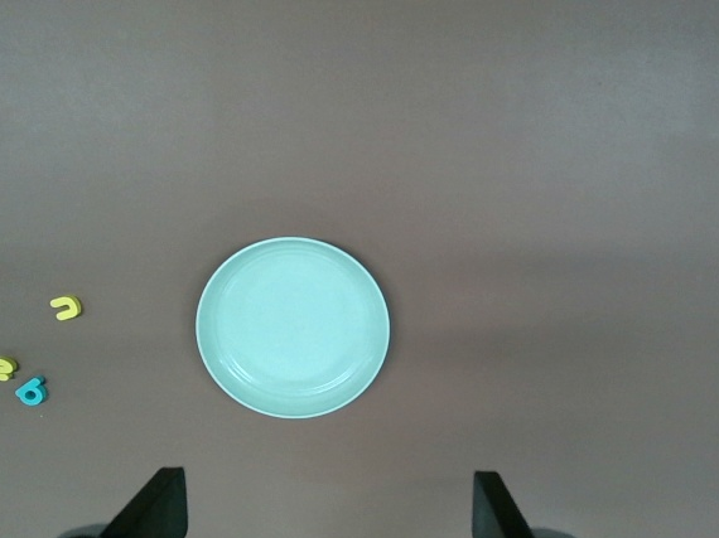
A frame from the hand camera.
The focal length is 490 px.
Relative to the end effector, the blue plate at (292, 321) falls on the left.
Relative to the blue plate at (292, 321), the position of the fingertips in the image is lower.
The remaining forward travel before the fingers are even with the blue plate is 360mm.
